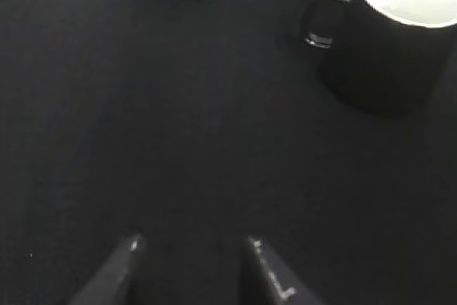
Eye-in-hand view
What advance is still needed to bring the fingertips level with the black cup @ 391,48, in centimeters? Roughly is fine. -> 27
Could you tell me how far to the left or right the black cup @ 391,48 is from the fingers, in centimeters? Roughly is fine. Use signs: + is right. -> +15
